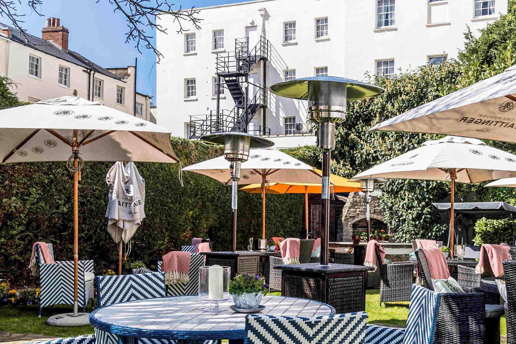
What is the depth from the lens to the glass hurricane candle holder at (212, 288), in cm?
324.4
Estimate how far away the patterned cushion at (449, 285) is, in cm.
518.0
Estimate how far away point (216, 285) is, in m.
3.23
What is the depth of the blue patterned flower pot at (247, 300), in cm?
303.7
